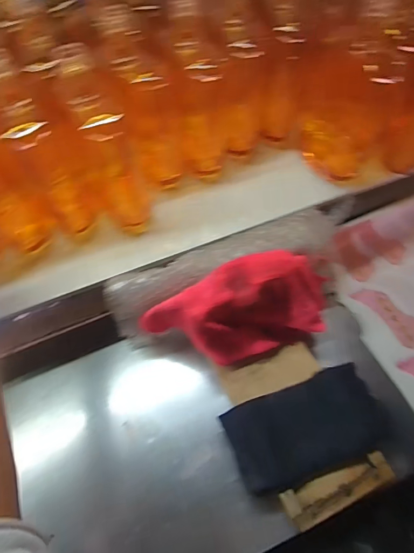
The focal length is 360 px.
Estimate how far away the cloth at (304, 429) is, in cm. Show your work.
Edge pixels: (236, 463), (378, 403)
Physical size: about 17.7 cm
Size in pixels = sqrt((378 - 236)^2 + (463 - 403)^2) = 154 px
Depth = focal length * physical size / size in pixels = 360 * 17.7 / 154 = 41.4 cm
